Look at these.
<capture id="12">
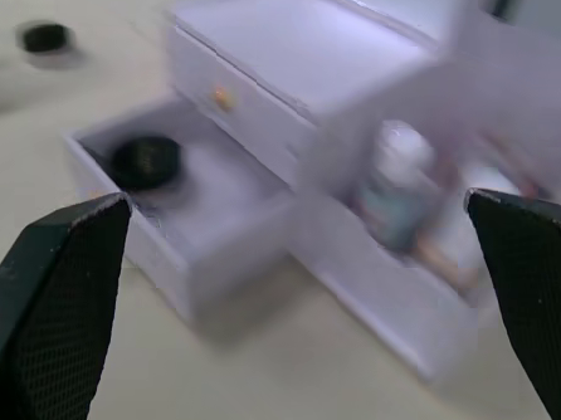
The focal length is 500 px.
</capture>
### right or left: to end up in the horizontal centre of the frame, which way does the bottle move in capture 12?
left

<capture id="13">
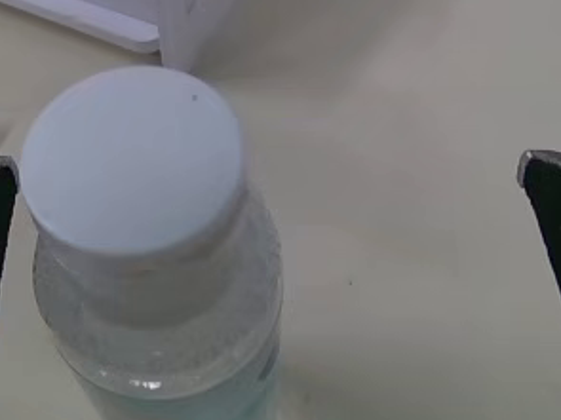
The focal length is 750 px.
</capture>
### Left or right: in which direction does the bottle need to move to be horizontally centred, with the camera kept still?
right

